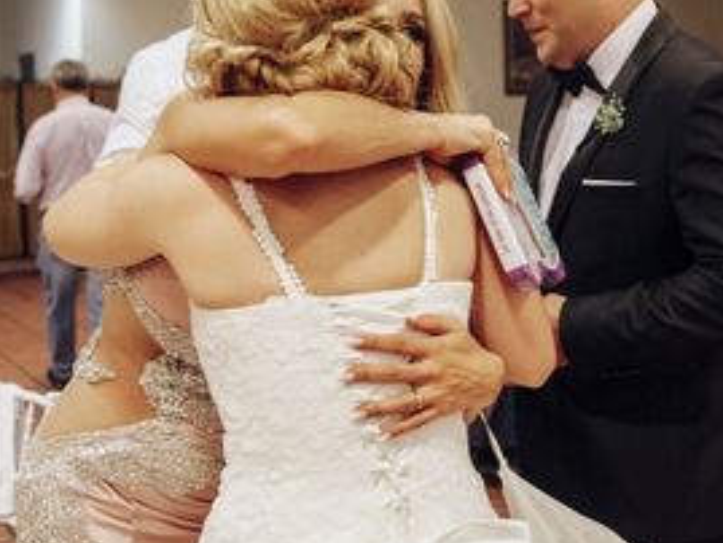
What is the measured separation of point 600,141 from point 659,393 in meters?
0.39

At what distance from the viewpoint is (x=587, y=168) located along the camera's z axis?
201 cm

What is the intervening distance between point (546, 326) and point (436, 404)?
10.4 inches

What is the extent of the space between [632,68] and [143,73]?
1.39 meters

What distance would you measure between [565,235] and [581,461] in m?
0.34

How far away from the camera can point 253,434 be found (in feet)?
5.07

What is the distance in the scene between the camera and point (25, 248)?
12.5 metres

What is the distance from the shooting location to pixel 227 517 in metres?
1.57

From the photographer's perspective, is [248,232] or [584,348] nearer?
[248,232]

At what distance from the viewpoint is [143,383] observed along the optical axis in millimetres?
1735

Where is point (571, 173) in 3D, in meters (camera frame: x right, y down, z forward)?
(0.32, -0.15, 2.03)

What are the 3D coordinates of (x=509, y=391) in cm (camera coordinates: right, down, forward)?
(25, 20, 221)

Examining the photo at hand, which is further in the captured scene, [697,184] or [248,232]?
[697,184]

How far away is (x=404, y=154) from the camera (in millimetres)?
1542

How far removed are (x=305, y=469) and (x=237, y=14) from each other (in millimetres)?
527

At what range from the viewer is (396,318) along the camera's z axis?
5.01 ft

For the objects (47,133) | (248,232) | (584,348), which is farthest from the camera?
(47,133)

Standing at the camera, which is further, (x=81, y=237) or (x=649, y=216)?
(x=649, y=216)

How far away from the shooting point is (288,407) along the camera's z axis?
152 cm

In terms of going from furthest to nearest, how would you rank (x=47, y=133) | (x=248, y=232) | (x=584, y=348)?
(x=47, y=133), (x=584, y=348), (x=248, y=232)

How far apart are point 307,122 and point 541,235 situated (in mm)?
384

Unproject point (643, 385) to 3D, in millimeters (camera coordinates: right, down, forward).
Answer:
(421, 169, 1983)

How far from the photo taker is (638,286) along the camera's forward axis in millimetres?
1919
